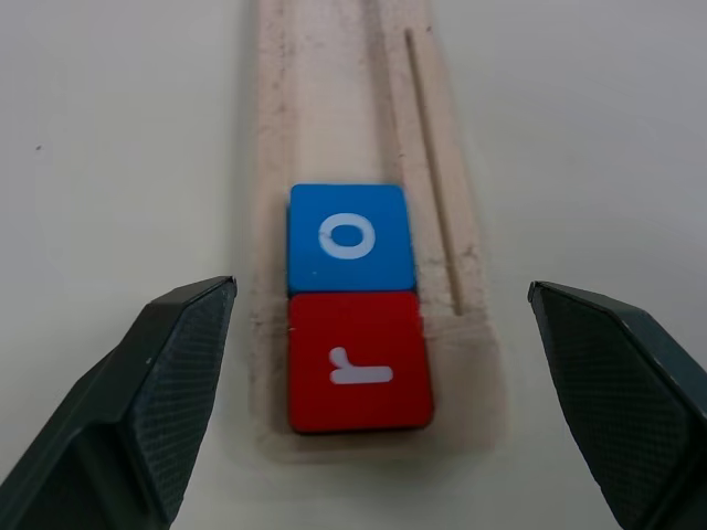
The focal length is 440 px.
1. For this image, is the surface at column 439, row 352 less than 4.7 cm away from the camera?
no
2. For this image, is the surface at column 560, row 295 less than 20 cm away from the camera?
yes
3. For this image, is the tray at pixel column 343, row 88 less than 29 cm away from the camera?
yes
4. For this image, is the surface at column 415, row 332 less than 20 cm away from the camera?
yes
